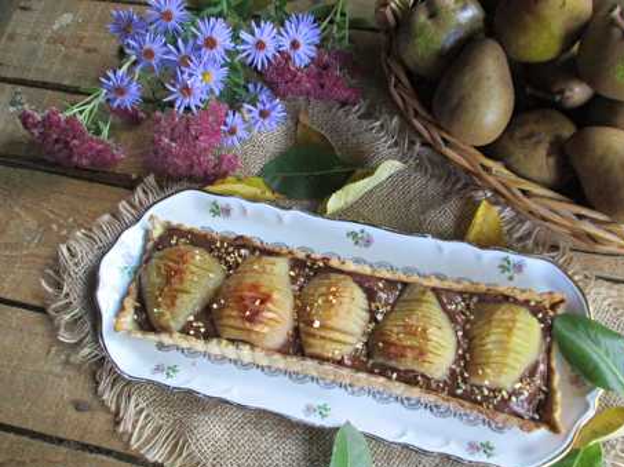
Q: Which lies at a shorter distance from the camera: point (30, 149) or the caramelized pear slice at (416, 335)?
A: The caramelized pear slice at (416, 335)
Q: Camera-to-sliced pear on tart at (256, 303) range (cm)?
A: 73.9cm
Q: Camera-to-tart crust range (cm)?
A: 74.0cm
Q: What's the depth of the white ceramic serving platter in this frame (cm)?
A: 76.7cm
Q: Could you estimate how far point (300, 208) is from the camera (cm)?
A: 83.3cm
